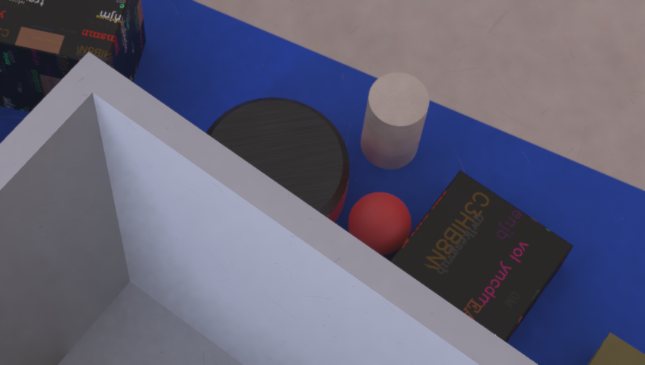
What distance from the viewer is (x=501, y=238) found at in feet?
2.492

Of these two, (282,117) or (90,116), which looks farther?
(282,117)

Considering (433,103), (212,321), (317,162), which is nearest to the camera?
(212,321)

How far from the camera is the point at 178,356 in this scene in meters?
0.748

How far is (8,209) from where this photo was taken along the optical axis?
0.566 metres

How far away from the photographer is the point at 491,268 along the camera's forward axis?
0.752 metres

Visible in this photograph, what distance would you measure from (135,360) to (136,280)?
44 millimetres

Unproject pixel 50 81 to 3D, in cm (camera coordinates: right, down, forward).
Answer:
(-15.1, -5.6, 76.7)

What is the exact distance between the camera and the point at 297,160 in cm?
76.6

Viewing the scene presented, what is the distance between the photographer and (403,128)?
0.759 metres

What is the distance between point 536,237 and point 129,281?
0.226m

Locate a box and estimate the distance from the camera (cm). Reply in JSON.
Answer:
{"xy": [482, 255], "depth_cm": 75.5}

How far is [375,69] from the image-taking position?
1.749m

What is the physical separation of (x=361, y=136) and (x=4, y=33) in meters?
0.211

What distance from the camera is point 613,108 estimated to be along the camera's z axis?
5.721 feet

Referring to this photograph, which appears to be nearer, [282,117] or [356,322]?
[356,322]

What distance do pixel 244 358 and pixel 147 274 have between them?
0.223 feet

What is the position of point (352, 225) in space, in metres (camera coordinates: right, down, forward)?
(0.017, 0.024, 0.763)
